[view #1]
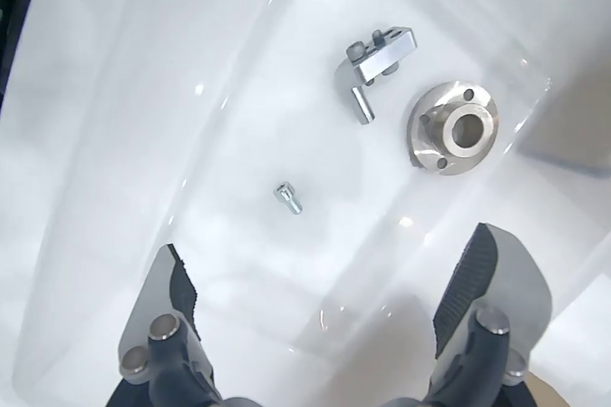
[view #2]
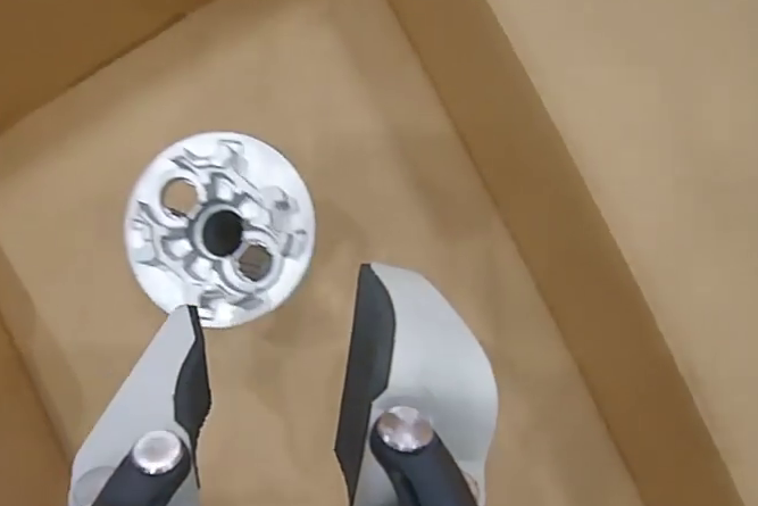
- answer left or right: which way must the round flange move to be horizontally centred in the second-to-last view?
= left
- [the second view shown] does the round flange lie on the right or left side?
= left
